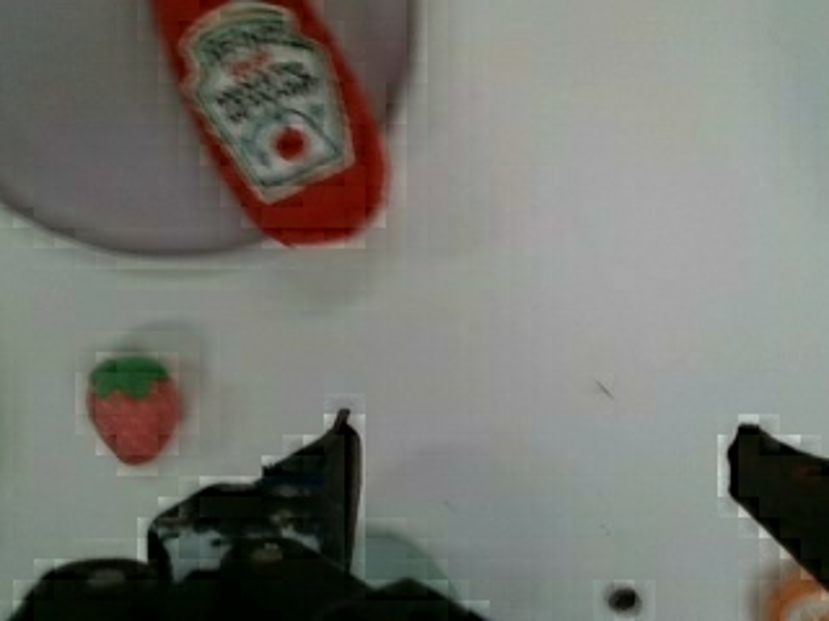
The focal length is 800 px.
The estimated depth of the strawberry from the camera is 37.2 cm.
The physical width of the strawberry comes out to 4.2 cm.
